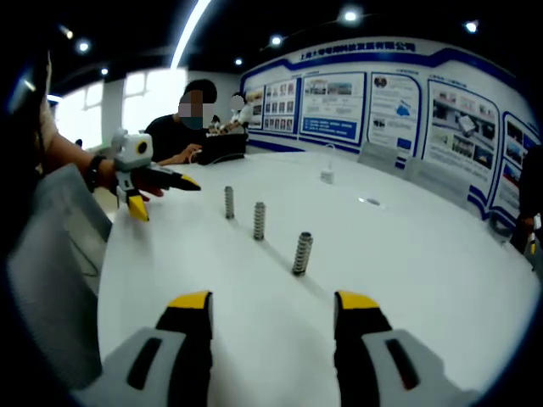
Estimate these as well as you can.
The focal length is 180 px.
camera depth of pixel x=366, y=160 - 179 cm
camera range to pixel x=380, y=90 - 151 cm
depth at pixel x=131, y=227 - 25 cm
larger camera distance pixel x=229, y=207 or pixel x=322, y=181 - pixel x=322, y=181
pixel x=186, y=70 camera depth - 304 cm
